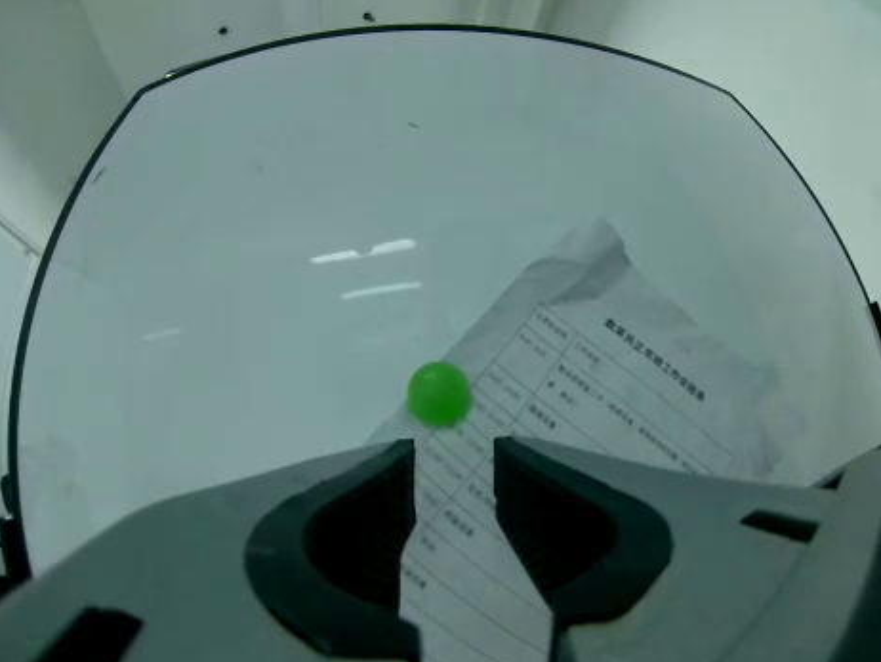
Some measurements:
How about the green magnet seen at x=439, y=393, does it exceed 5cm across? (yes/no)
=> No
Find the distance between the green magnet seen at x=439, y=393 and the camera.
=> The camera sees the green magnet seen at x=439, y=393 at a depth of 13.5cm.
